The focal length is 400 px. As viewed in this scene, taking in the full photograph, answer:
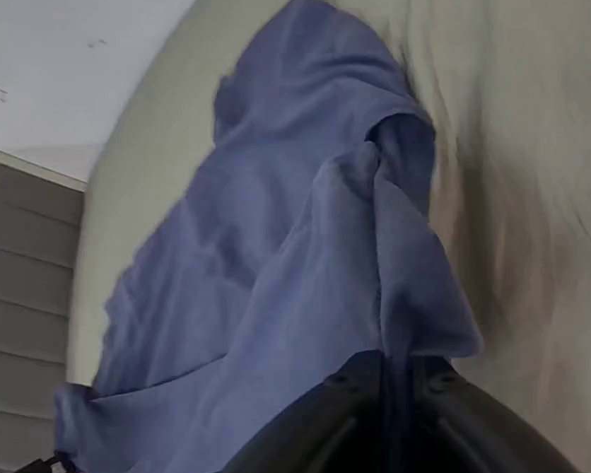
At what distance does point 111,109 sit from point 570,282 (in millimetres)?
1308

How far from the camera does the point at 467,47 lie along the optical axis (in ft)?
0.737

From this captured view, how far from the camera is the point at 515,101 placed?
19.2 centimetres

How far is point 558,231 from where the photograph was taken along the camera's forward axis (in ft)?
0.535

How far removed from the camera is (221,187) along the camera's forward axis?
1.344 ft

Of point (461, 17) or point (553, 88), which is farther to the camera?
point (461, 17)

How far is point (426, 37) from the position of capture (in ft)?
0.834

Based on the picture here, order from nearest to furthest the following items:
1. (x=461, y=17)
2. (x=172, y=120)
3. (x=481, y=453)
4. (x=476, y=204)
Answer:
(x=481, y=453) → (x=476, y=204) → (x=461, y=17) → (x=172, y=120)

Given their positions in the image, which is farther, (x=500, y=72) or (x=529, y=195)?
(x=500, y=72)

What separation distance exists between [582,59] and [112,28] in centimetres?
111.1

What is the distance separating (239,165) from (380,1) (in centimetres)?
20.3

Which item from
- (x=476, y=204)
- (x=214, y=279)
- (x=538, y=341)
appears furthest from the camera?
(x=214, y=279)

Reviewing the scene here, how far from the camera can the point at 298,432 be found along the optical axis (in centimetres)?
7.7

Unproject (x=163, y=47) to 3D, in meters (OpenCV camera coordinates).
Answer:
(-0.377, -0.488, 0.981)

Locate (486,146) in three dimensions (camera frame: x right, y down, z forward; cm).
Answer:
(10.6, -5.0, 20.3)

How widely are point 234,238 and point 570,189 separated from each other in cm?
28.4

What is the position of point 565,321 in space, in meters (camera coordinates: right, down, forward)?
(0.121, 0.043, 0.154)

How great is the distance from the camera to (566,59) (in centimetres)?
17.0

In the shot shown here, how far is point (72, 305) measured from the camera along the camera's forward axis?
112.9cm

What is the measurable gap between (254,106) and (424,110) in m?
0.221

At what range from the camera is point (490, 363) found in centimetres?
17.9

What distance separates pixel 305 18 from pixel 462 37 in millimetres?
184

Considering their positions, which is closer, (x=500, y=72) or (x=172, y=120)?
(x=500, y=72)
